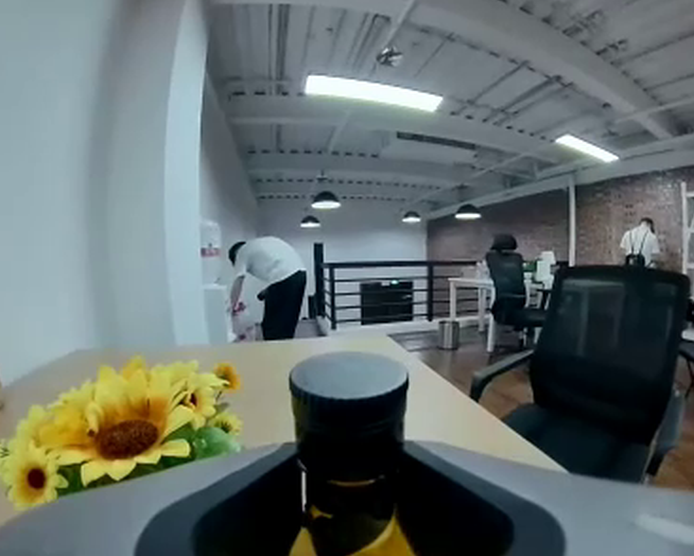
Need depth of the surface at <437, 347> from the camera. Measure in m. Digits only. Answer: 3.26
Tell me the distance between the surface at <437, 347> and the surface at <390, 38>. Measure in m. Digits only. Answer: 3.07
Estimate depth: the surface at <269, 76>. Measure in m. Digits only. Answer: 2.68
